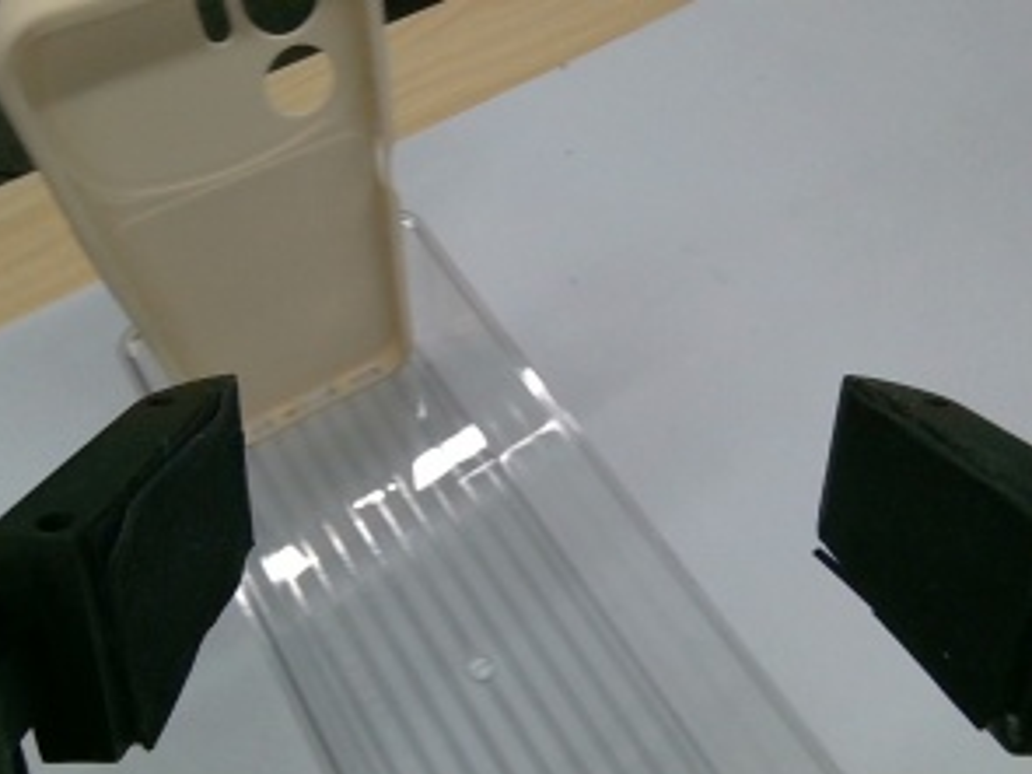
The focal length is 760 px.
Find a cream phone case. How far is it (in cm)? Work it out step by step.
Location: (218, 201)
Edge pixels: (71, 221), (391, 195)
Apparent span = √((391 − 71)² + (221 − 195)²) = 321 px
True span ≈ 8.9 cm
Distance from the camera = focal length × true span ÷ apparent span = 760 × 8.9 ÷ 321 = 21.1 cm
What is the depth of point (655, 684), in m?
0.249
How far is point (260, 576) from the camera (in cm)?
25.8
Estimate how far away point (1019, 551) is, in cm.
7.1
